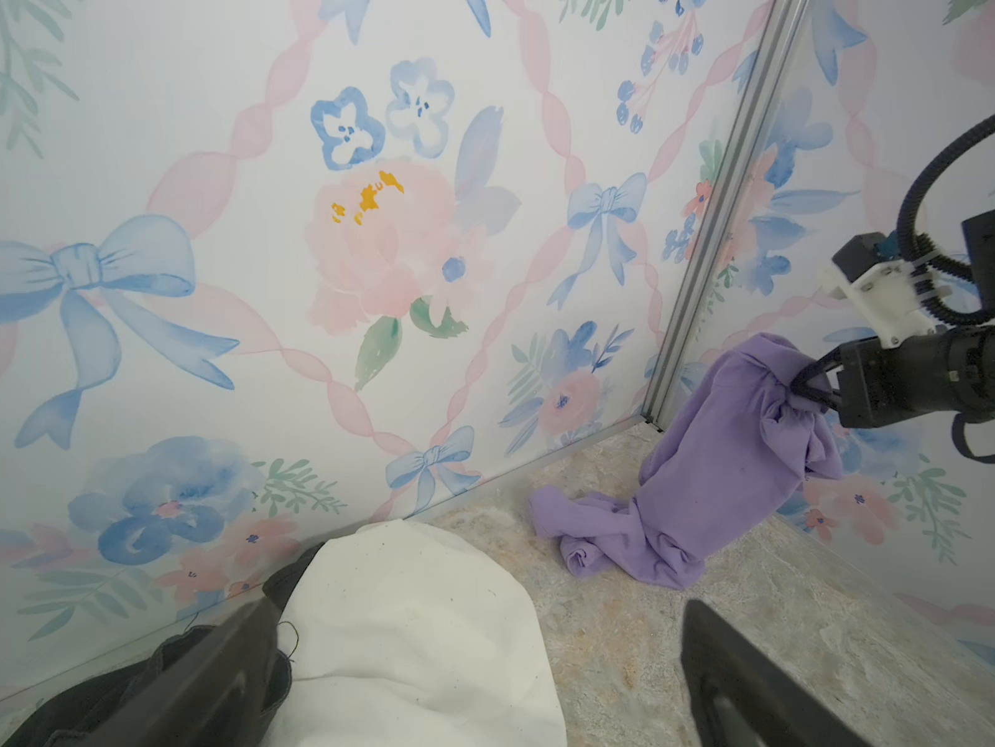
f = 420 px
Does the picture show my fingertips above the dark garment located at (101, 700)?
Yes

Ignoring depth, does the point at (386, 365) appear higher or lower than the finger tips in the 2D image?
Higher

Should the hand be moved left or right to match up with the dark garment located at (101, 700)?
Left

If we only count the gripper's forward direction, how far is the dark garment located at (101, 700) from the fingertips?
About 14 centimetres

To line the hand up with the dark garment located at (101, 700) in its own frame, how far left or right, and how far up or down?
Left by 30 centimetres / down by 28 centimetres

